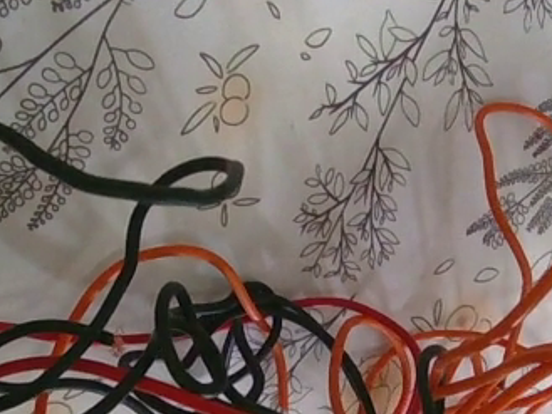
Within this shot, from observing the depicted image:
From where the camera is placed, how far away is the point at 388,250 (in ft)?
0.435

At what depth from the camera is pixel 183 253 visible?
11.4 cm

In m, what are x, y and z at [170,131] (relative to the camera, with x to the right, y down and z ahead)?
(-0.018, -0.013, 0.111)

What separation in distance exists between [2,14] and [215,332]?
6.4 cm

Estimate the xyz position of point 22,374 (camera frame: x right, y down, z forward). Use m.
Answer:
(-0.043, 0.028, 0.108)

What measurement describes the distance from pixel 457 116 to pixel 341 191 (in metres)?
0.029

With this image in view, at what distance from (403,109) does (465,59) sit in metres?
0.017

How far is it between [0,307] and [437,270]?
86 millimetres

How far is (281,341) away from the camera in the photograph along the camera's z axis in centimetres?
12.7

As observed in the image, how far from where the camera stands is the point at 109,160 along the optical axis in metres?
0.108

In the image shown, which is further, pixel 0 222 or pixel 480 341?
pixel 480 341

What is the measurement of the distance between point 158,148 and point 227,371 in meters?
0.044

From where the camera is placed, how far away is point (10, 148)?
0.102 meters

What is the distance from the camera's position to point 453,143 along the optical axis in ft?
0.438

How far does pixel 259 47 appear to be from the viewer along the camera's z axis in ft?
0.374

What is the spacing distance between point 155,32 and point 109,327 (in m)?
0.051

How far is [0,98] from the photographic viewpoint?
100 mm

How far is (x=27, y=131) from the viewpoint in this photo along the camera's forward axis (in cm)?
10.2

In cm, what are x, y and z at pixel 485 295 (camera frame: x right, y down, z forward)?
(4.7, 2.0, 14.5)

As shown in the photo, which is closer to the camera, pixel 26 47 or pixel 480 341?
pixel 26 47

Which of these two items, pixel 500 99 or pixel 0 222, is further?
pixel 500 99
